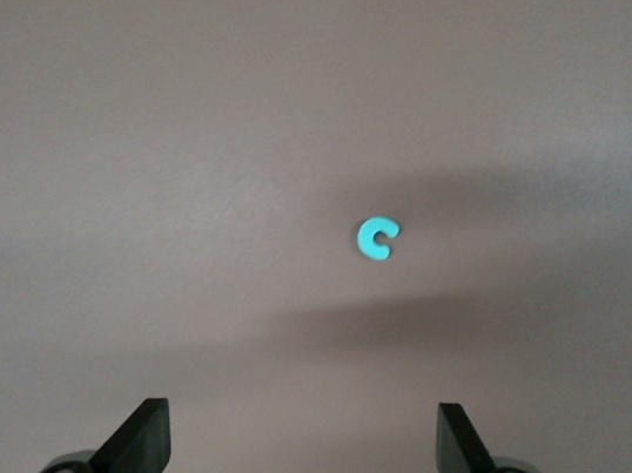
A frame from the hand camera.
For this image, determine the depth of the spot at pixel (542, 88). A rough figure will do.
roughly 26 cm
How far is the spot at pixel (262, 263) from where the picture was taken? A rough figure will do.
roughly 28 cm
what's the real distance the spot at pixel (262, 263) to the turquoise C-shaped letter located at (376, 238)
A rough figure will do.
roughly 7 cm
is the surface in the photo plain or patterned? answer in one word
plain
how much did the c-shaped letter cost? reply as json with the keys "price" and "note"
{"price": null, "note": "can't tell the price from a photo"}
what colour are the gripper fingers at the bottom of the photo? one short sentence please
the gripper fingers are black.
